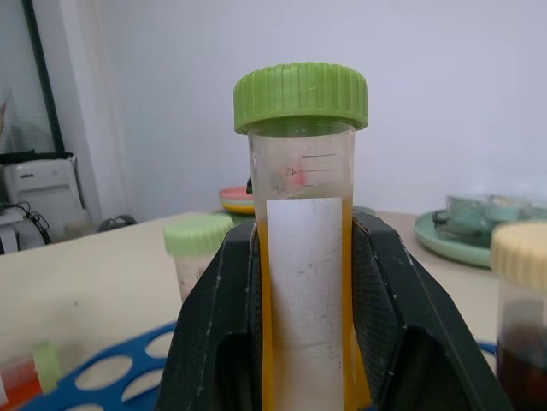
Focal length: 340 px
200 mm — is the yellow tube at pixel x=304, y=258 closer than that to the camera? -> yes
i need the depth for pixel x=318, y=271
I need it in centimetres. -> Close to 7.9 cm.
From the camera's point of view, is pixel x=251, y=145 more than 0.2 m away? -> no
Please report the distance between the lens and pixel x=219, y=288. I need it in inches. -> I'd estimate 2.6 in.
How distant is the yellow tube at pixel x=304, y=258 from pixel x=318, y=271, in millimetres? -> Roughly 5 mm.
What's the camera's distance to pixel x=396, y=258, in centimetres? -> Maybe 7.1 cm.
